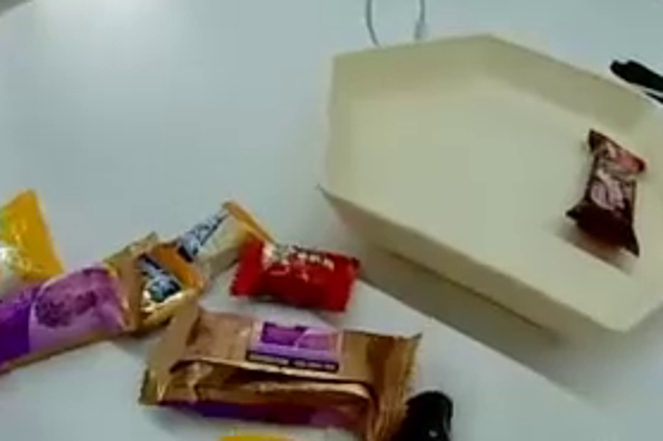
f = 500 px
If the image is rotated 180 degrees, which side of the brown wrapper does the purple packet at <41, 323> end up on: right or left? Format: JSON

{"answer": "right"}

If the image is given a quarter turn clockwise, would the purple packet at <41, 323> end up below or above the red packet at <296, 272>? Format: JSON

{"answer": "above"}

